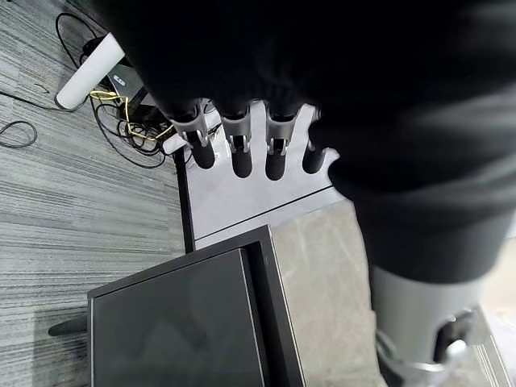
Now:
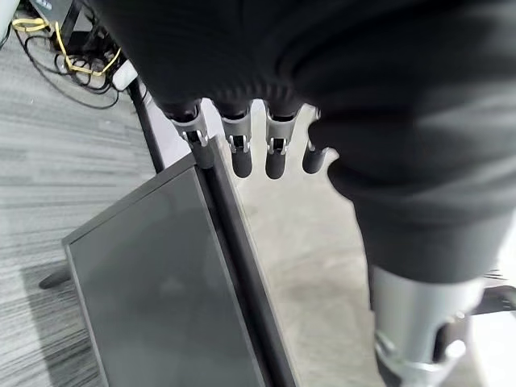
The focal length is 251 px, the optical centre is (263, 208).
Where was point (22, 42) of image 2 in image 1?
[94, 108]
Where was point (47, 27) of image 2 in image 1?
[117, 99]
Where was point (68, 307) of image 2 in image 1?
[70, 359]
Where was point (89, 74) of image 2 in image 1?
[143, 139]
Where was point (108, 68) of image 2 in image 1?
[161, 135]
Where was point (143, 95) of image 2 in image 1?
[186, 160]
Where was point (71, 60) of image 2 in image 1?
[131, 126]
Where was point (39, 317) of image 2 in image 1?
[39, 366]
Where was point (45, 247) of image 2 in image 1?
[65, 291]
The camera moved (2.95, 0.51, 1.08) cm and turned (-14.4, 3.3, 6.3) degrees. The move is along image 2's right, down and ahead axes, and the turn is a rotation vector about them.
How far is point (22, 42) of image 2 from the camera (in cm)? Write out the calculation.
Same point in image 1: (94, 108)
Lens distortion: small
Corrected for the turn = (94, 108) rotated by (14.4, -3.3, -6.3) degrees = (30, 43)
Shift in x = 30 - 22 = 8 px, too small to triangulate
Depth by eye ≈ 69.7 cm
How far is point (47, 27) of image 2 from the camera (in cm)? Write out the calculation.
Same point in image 1: (117, 99)
Lens distortion: small
Corrected for the turn = (117, 99) rotated by (14.4, -3.3, -6.3) degrees = (54, 28)
Shift in x = 54 - 47 = 7 px, too small to triangulate
Depth by eye ≈ 76.0 cm
